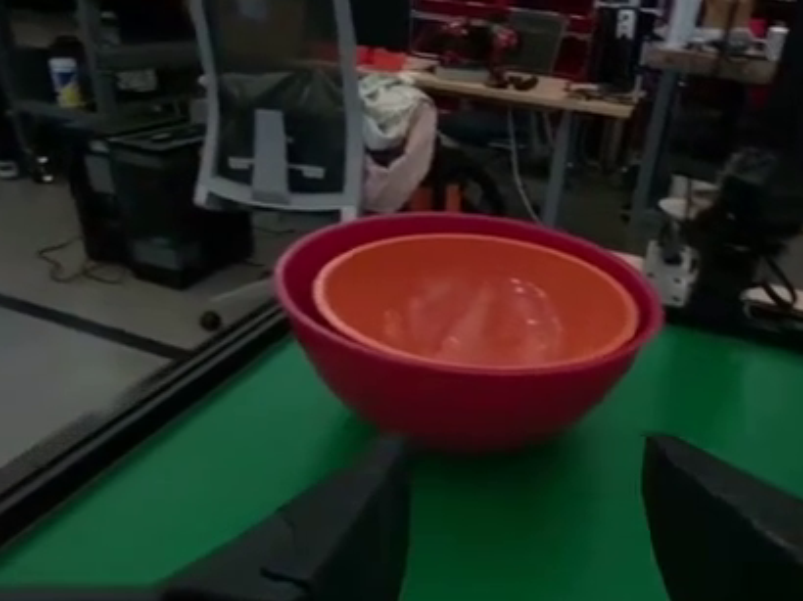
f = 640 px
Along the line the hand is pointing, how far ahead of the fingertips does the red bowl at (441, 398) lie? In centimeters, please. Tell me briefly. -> Close to 21.3 cm.
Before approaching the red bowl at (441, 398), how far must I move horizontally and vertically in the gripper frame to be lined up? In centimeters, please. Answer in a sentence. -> Move 3.3 cm left and 8.1 cm down.
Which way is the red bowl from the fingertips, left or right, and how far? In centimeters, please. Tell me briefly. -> About 3.3 cm left.
